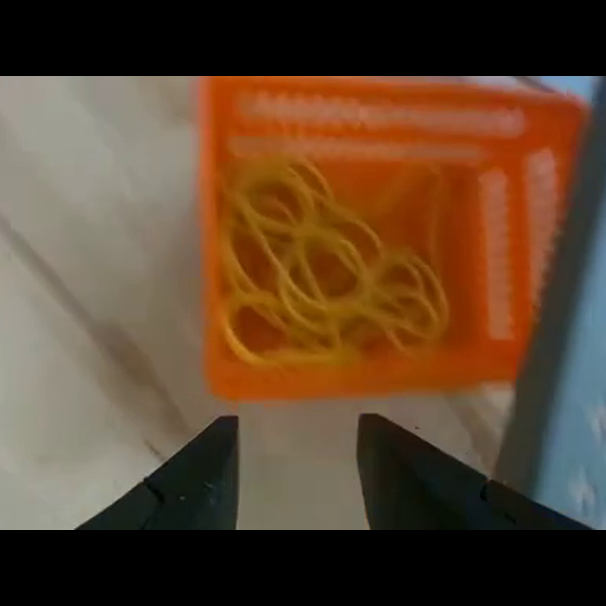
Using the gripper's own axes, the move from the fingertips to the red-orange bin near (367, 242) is 1.5 inches right, 0.9 inches up and 5.7 inches forward.
